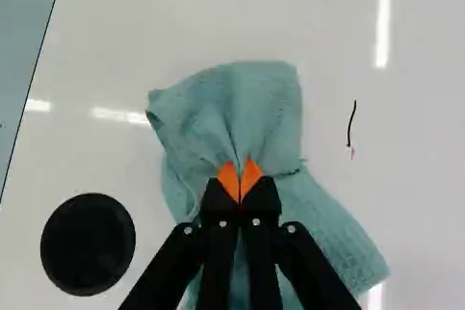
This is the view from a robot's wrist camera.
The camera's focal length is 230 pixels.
Where along the depth axis is the round black disc, counting from the camera (cm)? Round it. Answer: roughly 21 cm
Any idea how wide the round black disc is (cm)? Round it. Answer: roughly 9 cm
Depth reading at the green towel (cm)? Round it. Answer: roughly 20 cm
